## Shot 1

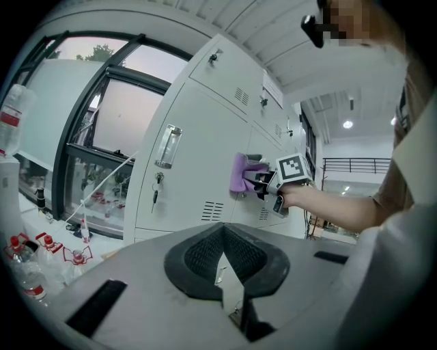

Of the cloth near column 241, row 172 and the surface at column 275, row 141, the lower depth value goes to the cloth near column 241, row 172.
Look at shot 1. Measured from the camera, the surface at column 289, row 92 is 1159 mm away.
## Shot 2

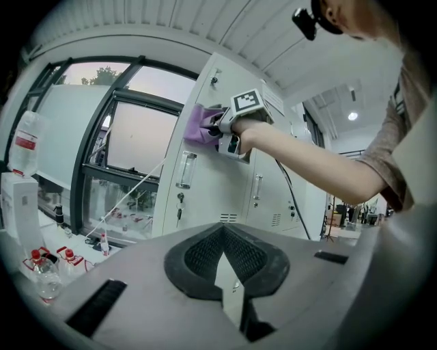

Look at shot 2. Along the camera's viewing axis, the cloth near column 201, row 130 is 284 mm out.
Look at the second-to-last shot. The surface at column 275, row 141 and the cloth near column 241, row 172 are 313 mm apart.
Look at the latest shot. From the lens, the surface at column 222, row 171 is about 342 mm away.
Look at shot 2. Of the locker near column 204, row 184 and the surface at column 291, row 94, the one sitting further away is the surface at column 291, row 94.
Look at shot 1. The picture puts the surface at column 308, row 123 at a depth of 3423 mm.
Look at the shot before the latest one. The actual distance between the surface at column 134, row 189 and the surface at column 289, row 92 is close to 2044 mm.
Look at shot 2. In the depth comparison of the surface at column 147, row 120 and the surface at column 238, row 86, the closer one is the surface at column 238, row 86.
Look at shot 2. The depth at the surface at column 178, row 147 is 284 mm.
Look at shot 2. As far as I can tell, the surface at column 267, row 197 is 432 mm from the camera.
